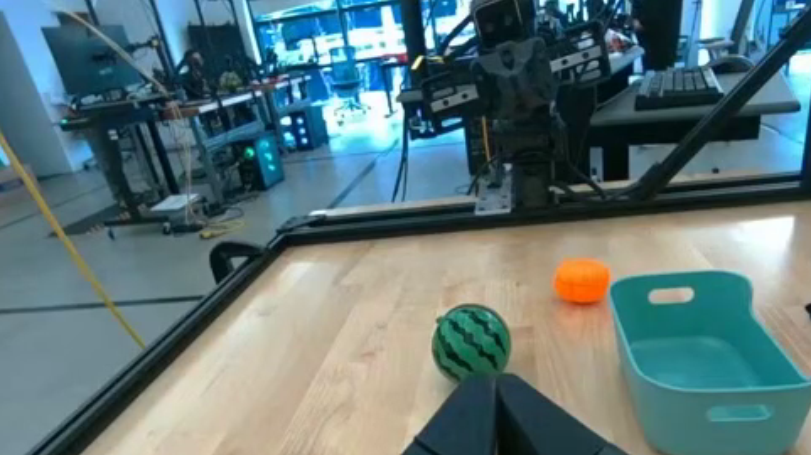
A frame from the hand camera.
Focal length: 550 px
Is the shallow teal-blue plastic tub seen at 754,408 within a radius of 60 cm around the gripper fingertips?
yes
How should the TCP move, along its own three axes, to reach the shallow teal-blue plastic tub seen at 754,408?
right: 15.9 cm, then down: 9.9 cm, then forward: 16.5 cm
